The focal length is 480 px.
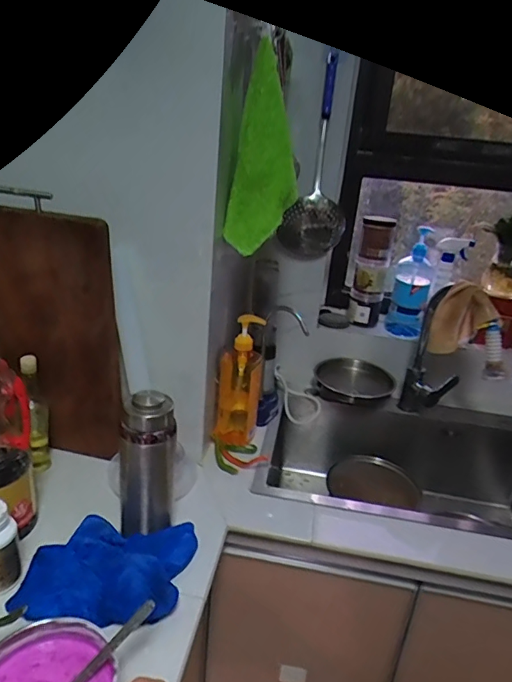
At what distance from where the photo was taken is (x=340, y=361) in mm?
1269

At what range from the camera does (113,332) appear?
0.77 metres

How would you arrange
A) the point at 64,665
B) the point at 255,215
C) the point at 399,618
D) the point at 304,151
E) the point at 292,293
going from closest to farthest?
1. the point at 64,665
2. the point at 255,215
3. the point at 399,618
4. the point at 304,151
5. the point at 292,293

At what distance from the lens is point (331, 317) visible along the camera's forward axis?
1306 millimetres

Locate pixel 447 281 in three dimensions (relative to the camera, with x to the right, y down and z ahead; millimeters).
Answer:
(488, -152, 1227)

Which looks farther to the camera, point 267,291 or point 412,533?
point 267,291

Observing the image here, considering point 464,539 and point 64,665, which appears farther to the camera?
point 464,539

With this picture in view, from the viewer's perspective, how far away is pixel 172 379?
85.2cm

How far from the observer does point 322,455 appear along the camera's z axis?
1214 mm

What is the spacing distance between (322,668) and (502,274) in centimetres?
102.5

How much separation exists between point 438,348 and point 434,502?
0.40 metres

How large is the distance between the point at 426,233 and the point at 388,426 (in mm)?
503

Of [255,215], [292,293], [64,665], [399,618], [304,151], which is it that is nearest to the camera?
[64,665]

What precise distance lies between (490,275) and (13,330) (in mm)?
1152

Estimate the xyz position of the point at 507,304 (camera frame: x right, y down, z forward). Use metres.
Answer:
(0.635, -0.091, 1.217)

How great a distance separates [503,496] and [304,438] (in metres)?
0.53

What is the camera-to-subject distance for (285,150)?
75.1 centimetres

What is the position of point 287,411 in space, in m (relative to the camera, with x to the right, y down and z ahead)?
(0.077, 0.170, 1.170)

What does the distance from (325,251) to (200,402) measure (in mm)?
523

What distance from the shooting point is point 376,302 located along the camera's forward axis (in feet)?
4.24

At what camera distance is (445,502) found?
121.3 cm

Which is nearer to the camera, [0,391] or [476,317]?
[0,391]

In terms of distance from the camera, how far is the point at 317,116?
102.2cm
